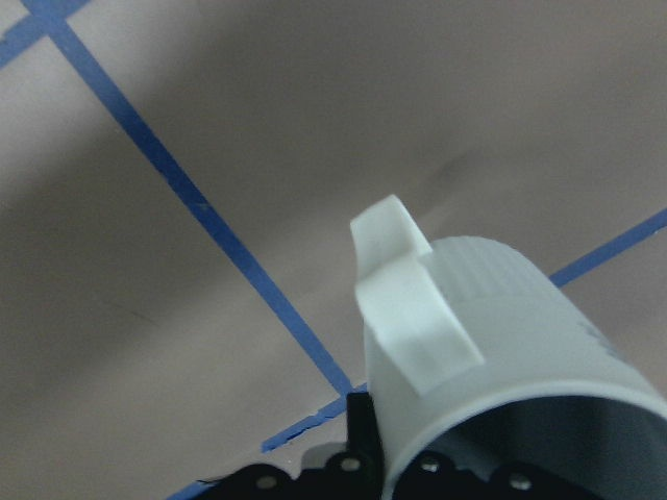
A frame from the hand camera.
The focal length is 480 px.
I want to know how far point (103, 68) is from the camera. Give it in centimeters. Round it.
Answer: roughly 21 centimeters
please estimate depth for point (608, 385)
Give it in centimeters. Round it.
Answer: roughly 12 centimeters
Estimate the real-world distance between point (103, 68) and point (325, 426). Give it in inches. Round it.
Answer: roughly 9 inches
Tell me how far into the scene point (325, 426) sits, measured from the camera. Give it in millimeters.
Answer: roughly 287 millimeters
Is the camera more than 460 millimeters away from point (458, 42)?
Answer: no
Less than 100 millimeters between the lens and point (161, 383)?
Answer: no
